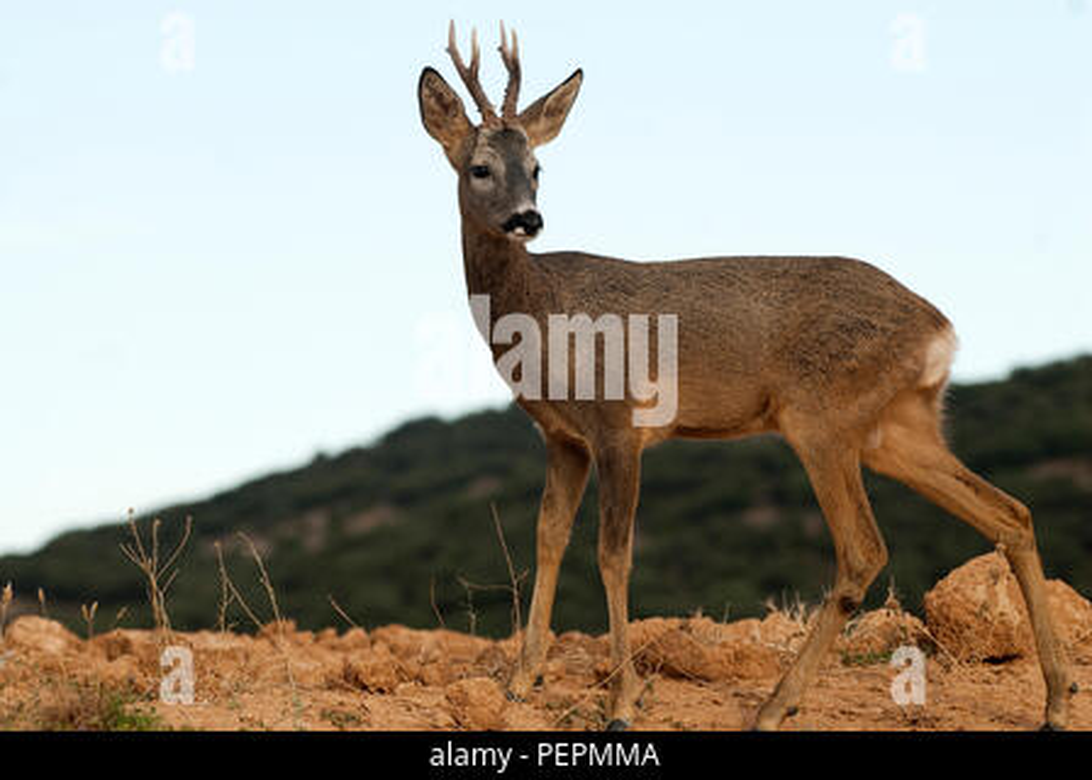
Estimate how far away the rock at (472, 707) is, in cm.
686.3
